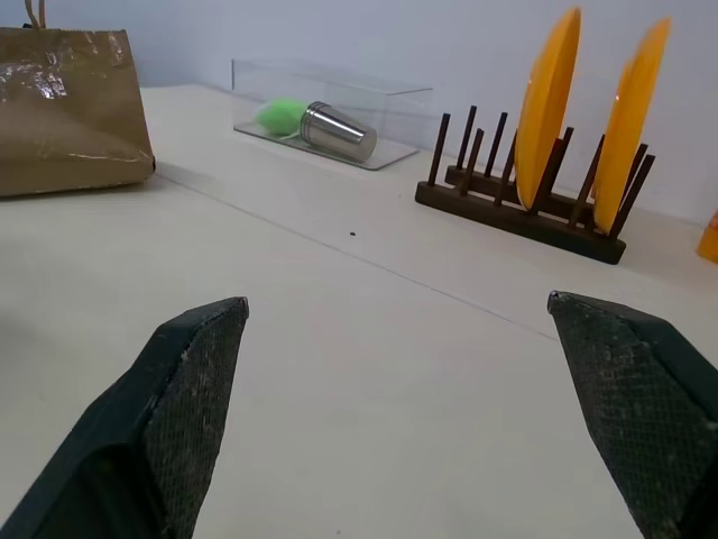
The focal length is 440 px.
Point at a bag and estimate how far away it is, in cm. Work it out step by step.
Position in the image: (73, 128)
Edge pixels: (76, 30), (76, 188)
Size in pixels = 188 − 30 = 158 px
Physical size ≈ 13.0 cm
Distance from the camera = focal length × physical size ÷ size in pixels = 440 × 13.0 ÷ 158 = 36.2 cm
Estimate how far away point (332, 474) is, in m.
0.18
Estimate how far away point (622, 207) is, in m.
0.39
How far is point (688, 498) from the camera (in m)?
0.06
